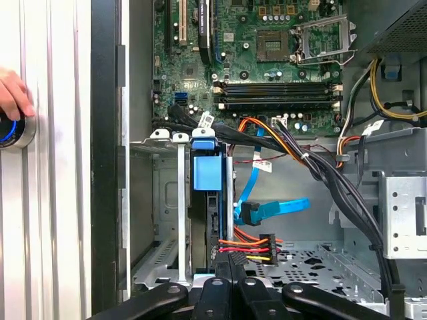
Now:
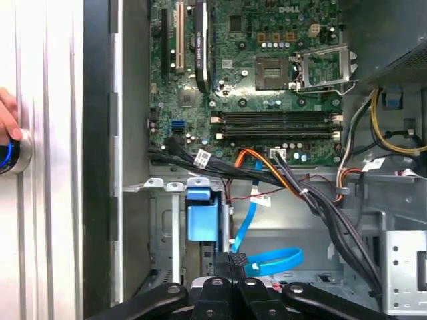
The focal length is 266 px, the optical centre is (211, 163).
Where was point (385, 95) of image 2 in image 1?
[384, 67]
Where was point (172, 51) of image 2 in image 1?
[175, 24]
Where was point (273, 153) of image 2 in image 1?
[274, 122]
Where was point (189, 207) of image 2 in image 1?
[194, 158]
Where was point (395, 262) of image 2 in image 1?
[395, 207]
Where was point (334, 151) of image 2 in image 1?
[334, 121]
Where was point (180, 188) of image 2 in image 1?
[185, 139]
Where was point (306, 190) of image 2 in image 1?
[307, 154]
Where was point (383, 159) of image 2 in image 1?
[382, 121]
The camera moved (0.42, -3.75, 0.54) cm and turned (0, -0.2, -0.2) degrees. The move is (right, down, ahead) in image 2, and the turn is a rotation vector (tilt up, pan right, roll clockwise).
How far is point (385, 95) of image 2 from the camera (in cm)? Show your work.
In image 1: (384, 67)
Lens distortion: small
Corrected for the turn = (384, 67) rotated by (0, 0.2, 0.2) degrees = (386, 67)
Disparity in y = 67 − 95 = -28 px
Pixels from centre = 67 − 163 = -96 px
Depth = (focal length × move down − pixels from centre × move ahead) / disparity = (266 × (-3.75) − (-96) × 0.54) / (-28) = (-997.5 − (-51.84)) / (-28) = -945.66 / (-28) = 33.8 cm
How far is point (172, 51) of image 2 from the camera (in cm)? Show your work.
In image 1: (175, 24)
Lens distortion: small
Corrected for the turn = (175, 24) rotated by (0, 0.2, 0.2) degrees = (176, 24)
Disparity in y = 24 − 51 = -27 px
Pixels from centre = 24 − 163 = -139 px
Depth = (focal length × move down − pixels from centre × move ahead) / disparity = (266 × (-3.75) − (-139) × 0.54) / (-27) = (-997.5 − (-75.06)) / (-27) = -922.44 / (-27) = 34.2 cm
